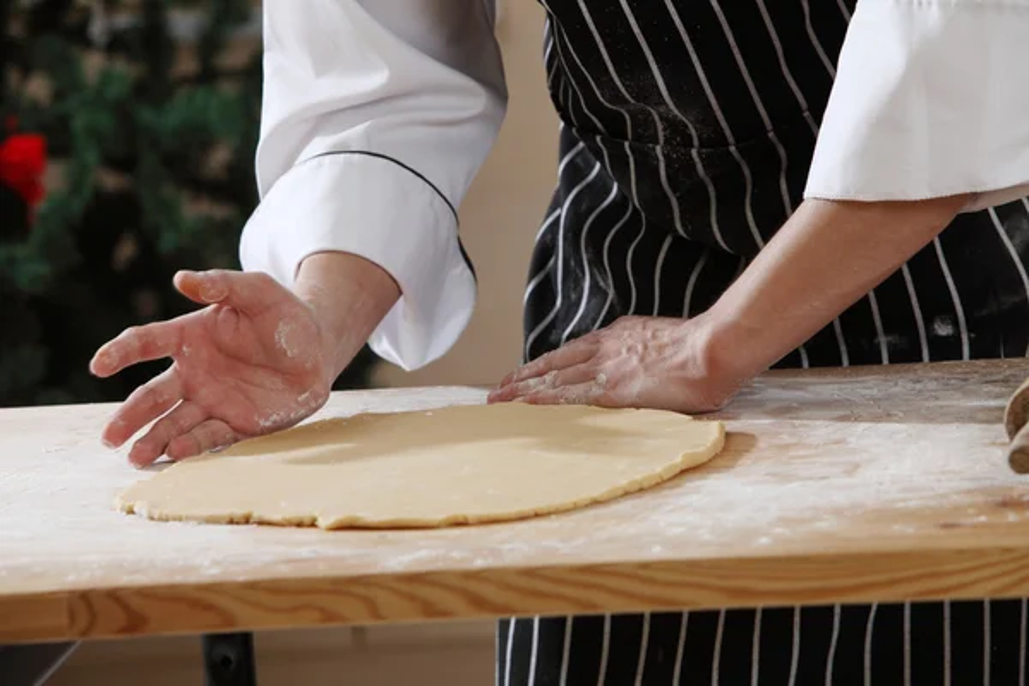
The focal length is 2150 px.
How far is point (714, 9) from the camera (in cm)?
149.7
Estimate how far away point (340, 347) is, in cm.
145.9
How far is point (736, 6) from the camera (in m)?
1.497
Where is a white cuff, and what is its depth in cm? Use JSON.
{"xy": [376, 235], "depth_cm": 152.2}
